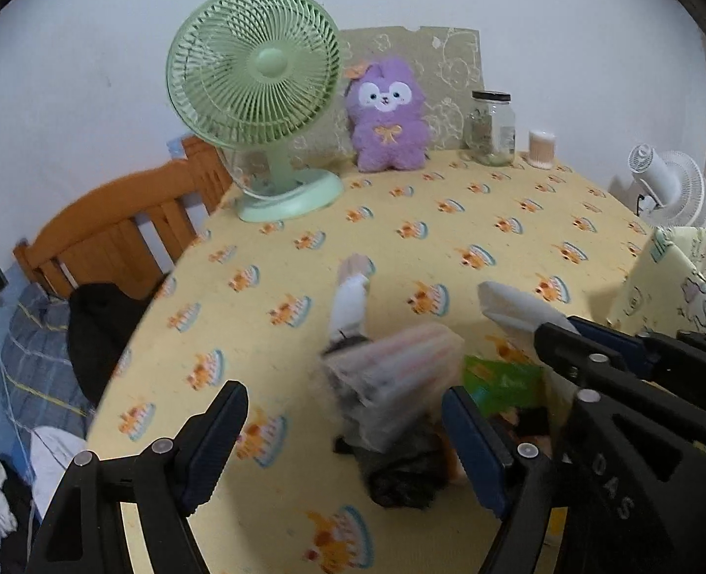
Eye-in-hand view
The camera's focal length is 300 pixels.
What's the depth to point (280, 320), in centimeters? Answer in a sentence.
Relative to the camera, point (280, 320) sits at a depth of 25.0 centimeters.
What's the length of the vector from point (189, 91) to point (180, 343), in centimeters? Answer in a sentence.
The actual distance between point (189, 91) and point (180, 343) is close to 26.1 centimeters.
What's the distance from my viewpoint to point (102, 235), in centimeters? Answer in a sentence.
The camera is separated from point (102, 235) by 60.3 centimeters.
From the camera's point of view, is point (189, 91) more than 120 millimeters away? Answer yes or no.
yes
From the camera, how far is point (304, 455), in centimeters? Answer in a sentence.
Relative to the camera, point (304, 455) sits at a depth of 15.6 centimeters.
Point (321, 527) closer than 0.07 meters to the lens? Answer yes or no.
no
